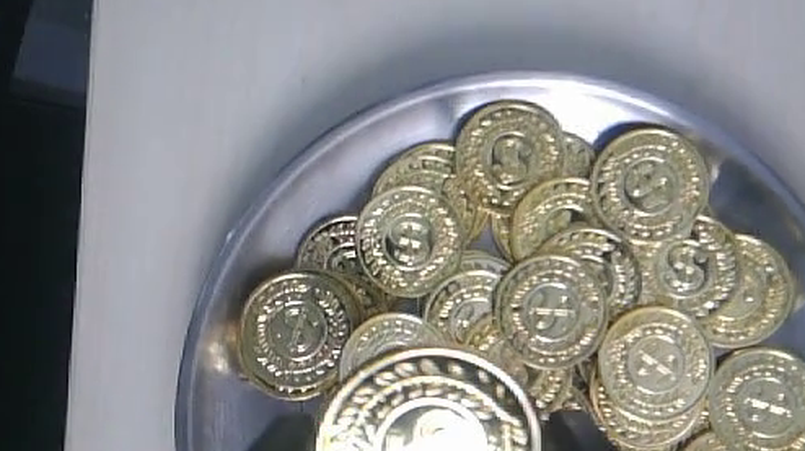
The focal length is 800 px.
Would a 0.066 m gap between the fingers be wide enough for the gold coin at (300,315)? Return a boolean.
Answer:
true
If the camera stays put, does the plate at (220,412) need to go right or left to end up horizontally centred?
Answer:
right
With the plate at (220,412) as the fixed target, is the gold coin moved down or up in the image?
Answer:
down
